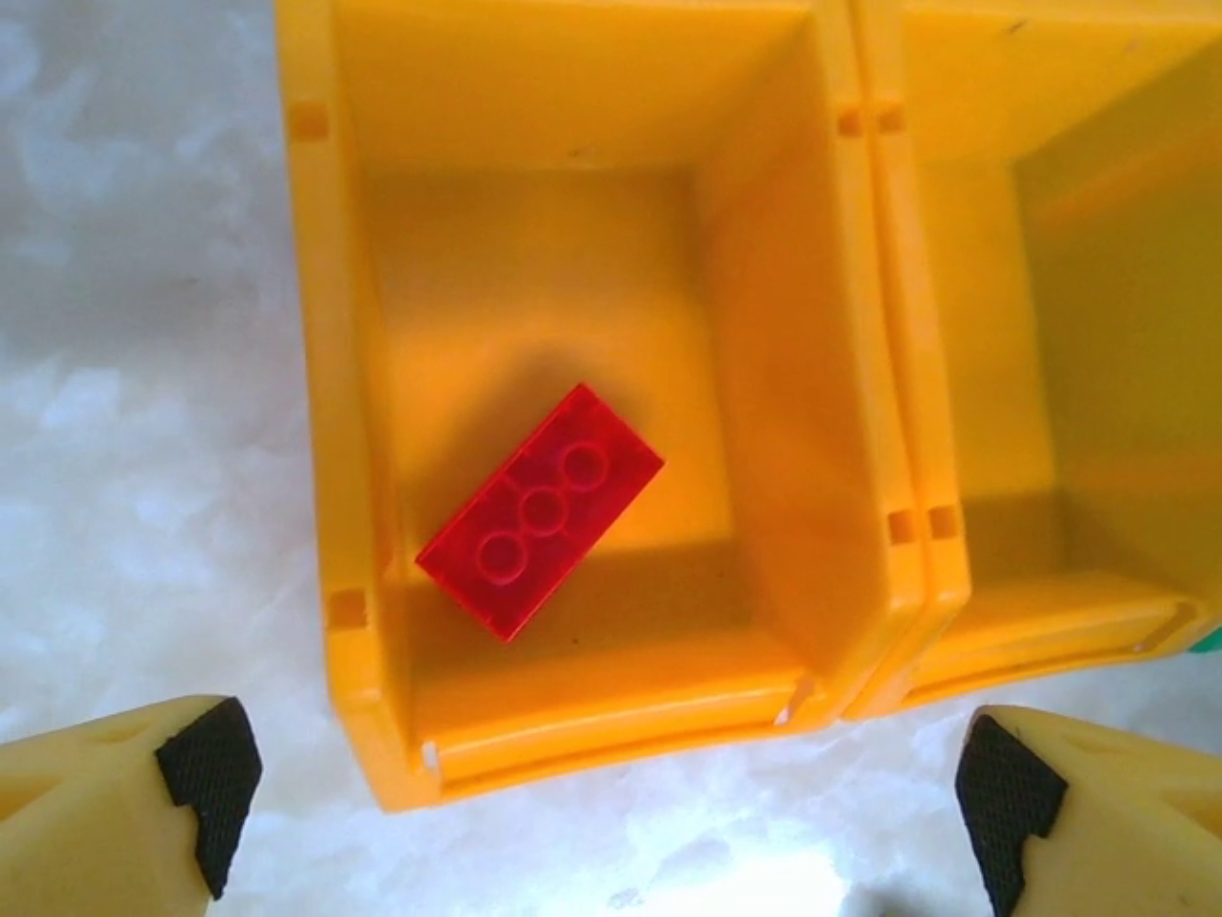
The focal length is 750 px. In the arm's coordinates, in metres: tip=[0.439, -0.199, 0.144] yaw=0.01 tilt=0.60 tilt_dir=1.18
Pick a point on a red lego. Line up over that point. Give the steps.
Red lego: pixel (545, 507)
Going straight down, the gripper lands at: (500, 636)
Error right in the picture ≈ 0.011 m
Error up in the picture ≈ 0.033 m
Picture right, in the arm's axes = (cos(yaw), sin(yaw)) = (cos(0.01), sin(0.01)) = (1.000, 0.010)
Picture up, in the arm's axes = (-sin(yaw), cos(yaw)) = (-0.010, 1.000)
Move = error right × picture right + error up × picture up = 0.011 × (1.000, 0.010) + 0.033 × (-0.010, 1.000) = (0.011, 0.033) m
Goal = tip + move = (0.439, -0.199) + (0.011, 0.033) = (0.450, -0.166) m
Distance to move = √(0.011² + 0.033²) = 0.035 m
Lined up before the move (within 0.02 m)? 0.035 ≥ 0.02, so no
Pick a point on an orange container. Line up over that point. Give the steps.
Orange container: pixel (554, 195)
Going straight down, the gripper lands at: (500, 636)
Error right in the picture ≈ 0.016 m
Error up in the picture ≈ 0.127 m
Picture right, in the arm's axes = (cos(yaw), sin(yaw)) = (cos(0.01), sin(0.01)) = (1.000, 0.010)
Picture up, in the arm's axes = (-sin(yaw), cos(yaw)) = (-0.010, 1.000)
Move = error right × picture right + error up × picture up = 0.016 × (1.000, 0.010) + 0.127 × (-0.010, 1.000) = (0.015, 0.127) m
Goal = tip + move = (0.439, -0.199) + (0.015, 0.127) = (0.454, -0.072) m
Distance to move = √(0.015² + 0.127²) = 0.128 m
Lined up before the move (within 0.02 m)? 0.128 ≥ 0.02, so no
